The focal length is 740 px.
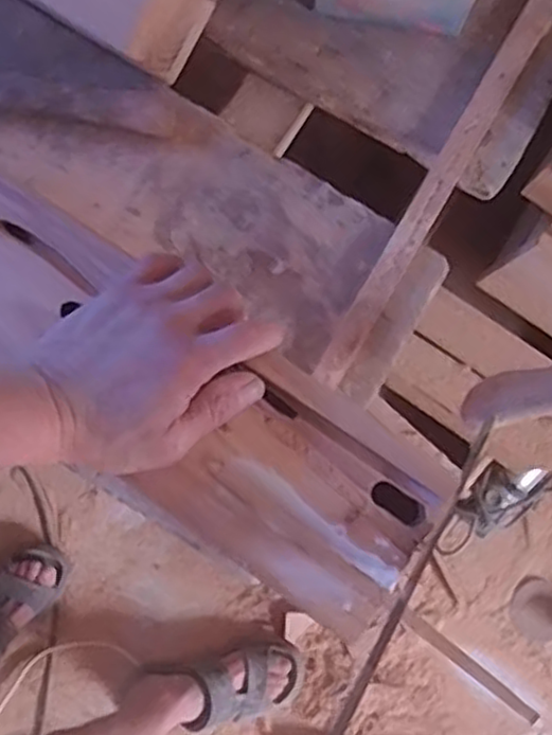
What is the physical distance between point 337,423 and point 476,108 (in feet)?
1.087

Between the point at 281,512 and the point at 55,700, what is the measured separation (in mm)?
936

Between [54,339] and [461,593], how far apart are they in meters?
1.020

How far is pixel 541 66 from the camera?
25.11 inches

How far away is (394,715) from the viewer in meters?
1.219

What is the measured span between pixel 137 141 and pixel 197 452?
0.972 ft

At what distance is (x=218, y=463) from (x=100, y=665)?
2.996ft

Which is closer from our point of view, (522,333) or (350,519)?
(350,519)

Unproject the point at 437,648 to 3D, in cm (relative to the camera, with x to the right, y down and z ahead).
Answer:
(26.3, 46.1, 124.0)

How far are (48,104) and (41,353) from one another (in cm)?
27.7

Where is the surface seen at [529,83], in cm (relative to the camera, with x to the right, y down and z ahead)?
(21.7, -24.5, 63.3)

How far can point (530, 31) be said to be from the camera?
0.636m

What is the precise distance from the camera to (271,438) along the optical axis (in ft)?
1.465

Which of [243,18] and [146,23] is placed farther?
[243,18]

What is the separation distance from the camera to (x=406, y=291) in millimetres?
595

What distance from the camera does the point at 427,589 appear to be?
1251mm

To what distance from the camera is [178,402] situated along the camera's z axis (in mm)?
400

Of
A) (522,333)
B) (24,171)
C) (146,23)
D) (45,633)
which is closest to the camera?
(146,23)

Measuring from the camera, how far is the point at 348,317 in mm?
581

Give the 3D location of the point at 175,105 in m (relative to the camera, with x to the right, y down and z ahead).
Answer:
(-0.085, -0.220, 0.609)

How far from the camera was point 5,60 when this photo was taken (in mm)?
599

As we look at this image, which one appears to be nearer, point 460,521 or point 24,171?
point 24,171

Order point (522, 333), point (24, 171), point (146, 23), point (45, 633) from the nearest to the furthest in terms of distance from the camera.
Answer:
point (146, 23)
point (24, 171)
point (522, 333)
point (45, 633)
